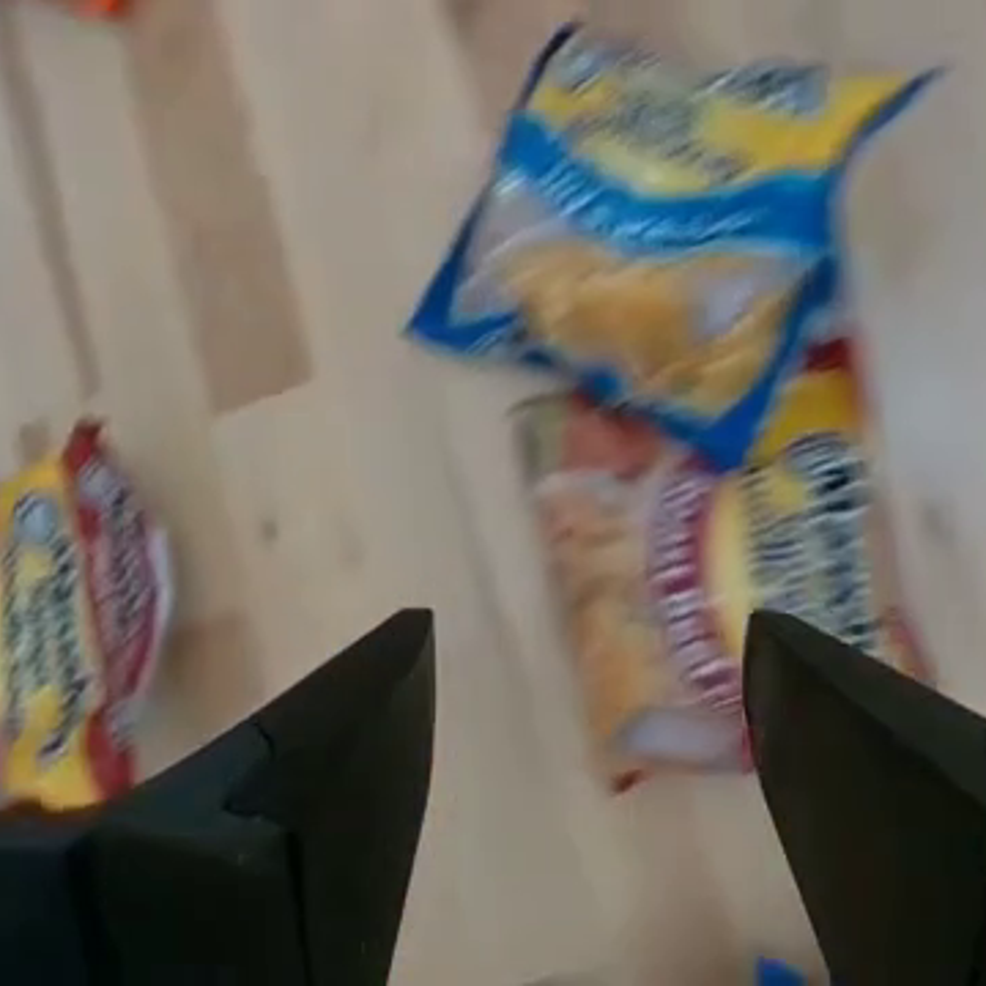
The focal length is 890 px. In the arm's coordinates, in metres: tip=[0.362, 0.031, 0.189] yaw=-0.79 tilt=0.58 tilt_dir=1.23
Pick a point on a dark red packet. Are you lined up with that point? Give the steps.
Dark red packet: at (724, 592)
Spot straight below the gripper: (694, 643)
Offset right in the image ≈ 0.009 m
Offset up in the image ≈ 0.015 m
Image right, in the arm's axes = (cos(yaw), sin(yaw)) = (cos(-0.79), sin(-0.79)) = (0.704, -0.710)
Image up, in the arm's axes = (-sin(yaw), cos(yaw)) = (0.710, 0.704)
Move = offset right × image right + offset up × image up = 0.009 × (0.704, -0.710) + 0.015 × (0.710, 0.704) = (0.017, 0.004) m
Target = tip + move = (0.362, 0.031) + (0.017, 0.004) = (0.379, 0.035) m
Distance to move = √(0.017² + 0.004²) = 0.017 m
Lined up (within 0.02 m)? 0.017 < 0.02, so yes
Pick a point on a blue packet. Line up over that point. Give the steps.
Blue packet: at (653, 234)
Spot straight below the gripper: (694, 643)
Offset right in the image ≈ -0.007 m
Offset up in the image ≈ 0.118 m
Image right, in the arm's axes = (cos(yaw), sin(yaw)) = (cos(-0.79), sin(-0.79)) = (0.704, -0.710)
Image up, in the arm's axes = (-sin(yaw), cos(yaw)) = (0.710, 0.704)
Move = offset right × image right + offset up × image up = -0.007 × (0.704, -0.710) + 0.118 × (0.710, 0.704) = (0.079, 0.088) m
Target = tip + move = (0.362, 0.031) + (0.079, 0.088) = (0.441, 0.119) m
Distance to move = √(0.079² + 0.088²) = 0.118 m
Lined up already (within 0.02 m)? 0.118 ≥ 0.02, so no
